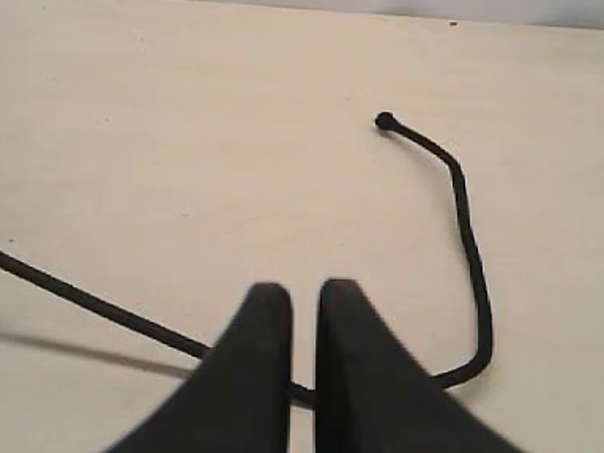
> Which of the surface at (150, 217) and the surface at (494, 414) is at the greater distance from the camera?
The surface at (150, 217)
> Pick the nearer of the surface at (480, 412) and the surface at (164, 150).
The surface at (480, 412)
> Of the two, the surface at (144, 146) and the surface at (48, 40), which is closest to the camera?
The surface at (144, 146)
